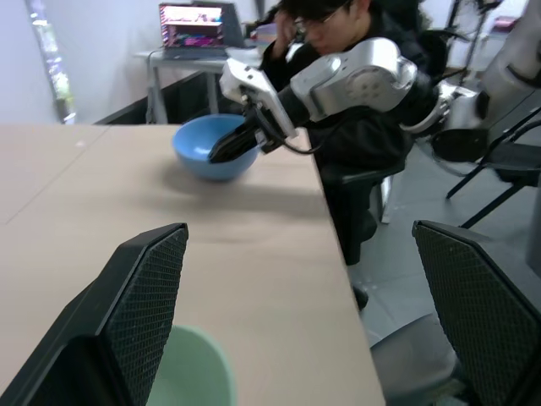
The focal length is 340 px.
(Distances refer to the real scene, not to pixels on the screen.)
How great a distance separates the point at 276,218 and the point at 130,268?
1.140 feet

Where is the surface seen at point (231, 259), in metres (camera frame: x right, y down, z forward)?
(-0.041, 0.057, 0.352)

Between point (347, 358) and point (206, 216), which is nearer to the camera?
point (347, 358)

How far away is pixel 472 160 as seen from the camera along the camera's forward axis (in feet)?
1.25

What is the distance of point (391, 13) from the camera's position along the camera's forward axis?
0.85 meters

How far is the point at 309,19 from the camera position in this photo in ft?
2.04

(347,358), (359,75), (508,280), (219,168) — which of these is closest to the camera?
(508,280)

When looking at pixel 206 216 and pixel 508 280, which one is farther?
pixel 206 216

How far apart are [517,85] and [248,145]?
27.9 cm

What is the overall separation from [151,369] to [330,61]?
0.36 metres

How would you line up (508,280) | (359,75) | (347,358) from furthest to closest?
(359,75), (347,358), (508,280)

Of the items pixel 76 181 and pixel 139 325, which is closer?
pixel 139 325

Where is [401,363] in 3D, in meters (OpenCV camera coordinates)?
(0.174, 0.210, 0.440)

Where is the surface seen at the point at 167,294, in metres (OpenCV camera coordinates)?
(-0.026, 0.023, 0.085)

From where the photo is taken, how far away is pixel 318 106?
37.8 cm

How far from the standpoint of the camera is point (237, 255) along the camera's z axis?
1.169 feet

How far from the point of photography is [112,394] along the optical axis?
0.06 m

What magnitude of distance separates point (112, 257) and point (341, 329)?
0.25 metres

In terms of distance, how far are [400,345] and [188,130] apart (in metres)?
0.44

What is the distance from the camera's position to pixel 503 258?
70 millimetres

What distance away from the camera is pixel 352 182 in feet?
2.67

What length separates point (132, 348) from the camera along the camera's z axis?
6.5 cm

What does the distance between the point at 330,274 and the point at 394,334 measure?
22.3 cm
